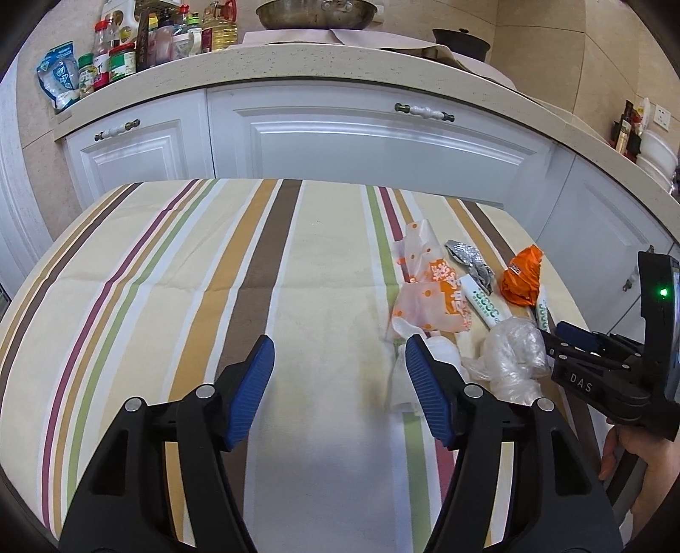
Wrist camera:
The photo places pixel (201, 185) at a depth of 0.36 metres.
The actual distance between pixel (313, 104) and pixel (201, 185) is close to 0.23 metres.
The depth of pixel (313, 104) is 0.38 metres.
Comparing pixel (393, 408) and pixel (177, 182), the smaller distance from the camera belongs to pixel (393, 408).
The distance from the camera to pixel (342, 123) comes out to 0.41 metres.
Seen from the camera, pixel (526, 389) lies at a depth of 0.13 metres.
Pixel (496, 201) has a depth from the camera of 0.57 metres.
